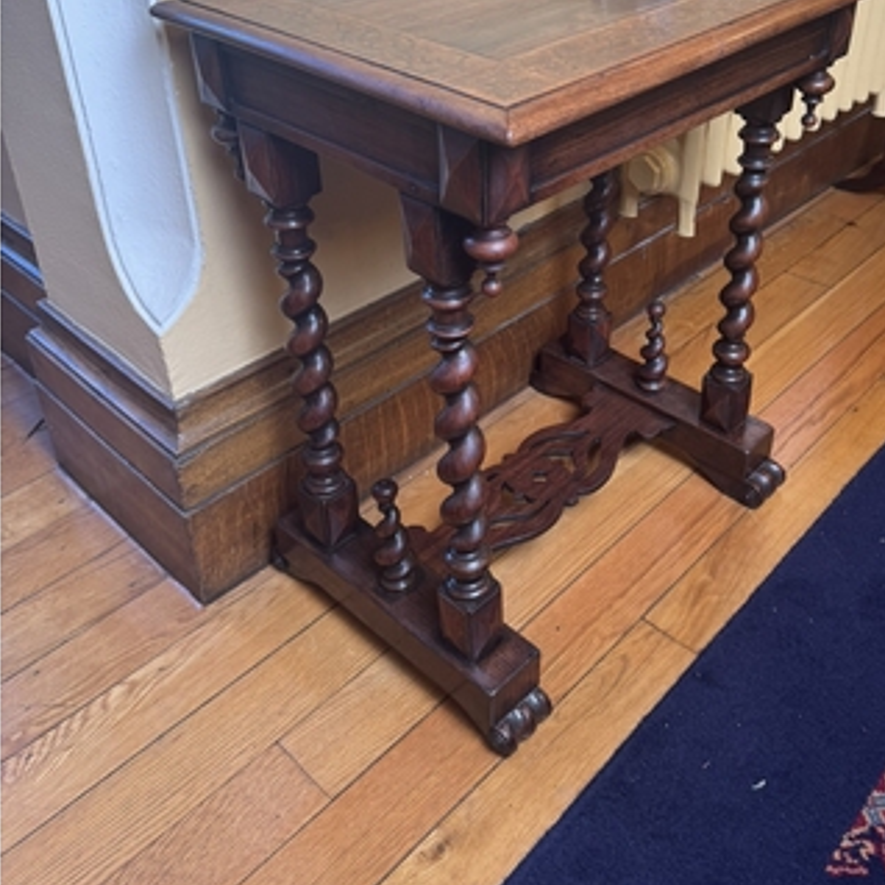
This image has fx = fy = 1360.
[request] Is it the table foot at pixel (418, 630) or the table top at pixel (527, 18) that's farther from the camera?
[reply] the table foot
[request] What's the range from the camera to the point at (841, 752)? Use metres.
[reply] 1.52m
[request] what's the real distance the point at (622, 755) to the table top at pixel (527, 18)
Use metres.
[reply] 0.81m
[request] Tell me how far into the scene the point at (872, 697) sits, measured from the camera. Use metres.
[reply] 1.58m
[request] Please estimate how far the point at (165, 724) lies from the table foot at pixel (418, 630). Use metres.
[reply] 0.30m
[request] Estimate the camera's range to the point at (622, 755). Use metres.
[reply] 1.50m
